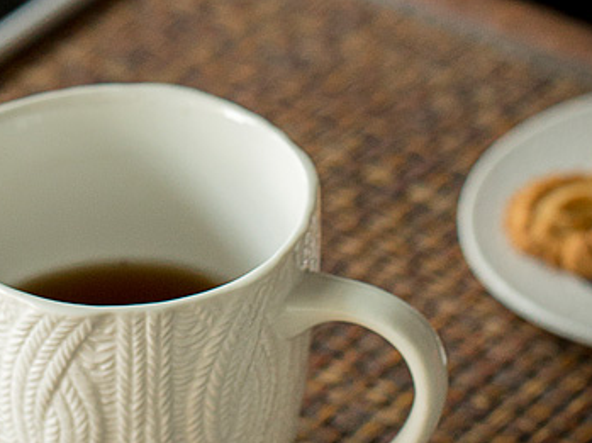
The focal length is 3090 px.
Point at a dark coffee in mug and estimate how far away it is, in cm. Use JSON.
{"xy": [121, 282], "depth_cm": 71.9}
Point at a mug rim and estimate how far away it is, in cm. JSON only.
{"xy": [121, 87], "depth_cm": 71.9}
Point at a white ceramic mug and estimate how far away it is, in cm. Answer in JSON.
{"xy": [150, 379], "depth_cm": 65.5}
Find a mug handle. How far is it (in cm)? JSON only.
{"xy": [416, 425], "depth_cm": 68.0}
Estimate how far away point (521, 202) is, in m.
0.797
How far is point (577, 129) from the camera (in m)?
0.829
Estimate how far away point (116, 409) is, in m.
0.659
